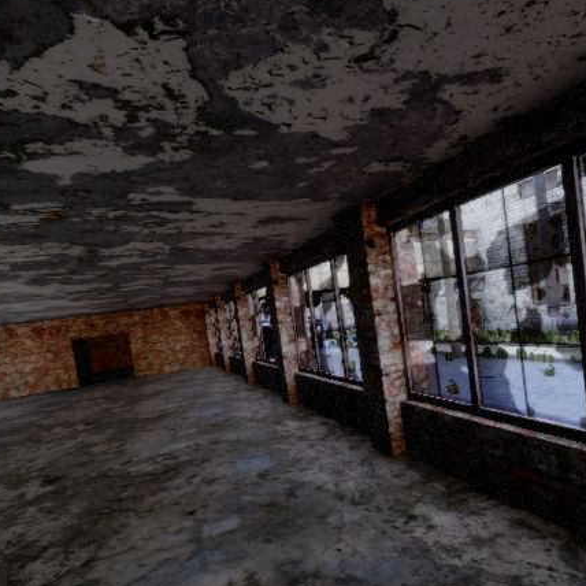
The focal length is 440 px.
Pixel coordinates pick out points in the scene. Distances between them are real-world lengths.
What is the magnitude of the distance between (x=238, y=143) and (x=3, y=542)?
4753mm

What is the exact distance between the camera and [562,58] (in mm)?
2482

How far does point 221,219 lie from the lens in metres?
5.46

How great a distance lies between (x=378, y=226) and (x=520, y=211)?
25.5 metres

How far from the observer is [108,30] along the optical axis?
1973 mm

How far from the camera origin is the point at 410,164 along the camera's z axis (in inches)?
162

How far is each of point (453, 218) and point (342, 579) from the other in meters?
3.32

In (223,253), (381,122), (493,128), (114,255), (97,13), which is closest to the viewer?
(97,13)

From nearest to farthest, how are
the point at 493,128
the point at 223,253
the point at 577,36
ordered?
the point at 577,36 → the point at 493,128 → the point at 223,253

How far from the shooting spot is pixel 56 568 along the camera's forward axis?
3.92 m

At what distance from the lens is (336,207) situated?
549cm

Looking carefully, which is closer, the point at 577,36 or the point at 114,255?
the point at 577,36

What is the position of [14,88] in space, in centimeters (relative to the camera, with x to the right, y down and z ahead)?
(-131, -96, 233)

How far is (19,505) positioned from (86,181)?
4573mm

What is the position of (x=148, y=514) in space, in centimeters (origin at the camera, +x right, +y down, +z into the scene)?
(-157, 245, 481)

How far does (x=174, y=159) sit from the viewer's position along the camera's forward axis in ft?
11.2

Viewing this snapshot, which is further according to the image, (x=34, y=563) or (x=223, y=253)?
(x=223, y=253)

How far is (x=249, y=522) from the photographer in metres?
4.18

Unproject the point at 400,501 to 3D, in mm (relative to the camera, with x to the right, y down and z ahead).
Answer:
(1061, 2057, 4058)

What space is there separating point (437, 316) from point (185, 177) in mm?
34926

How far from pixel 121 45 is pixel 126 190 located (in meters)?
2.07

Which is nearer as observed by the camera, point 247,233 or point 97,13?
point 97,13

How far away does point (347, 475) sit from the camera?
4954 millimetres
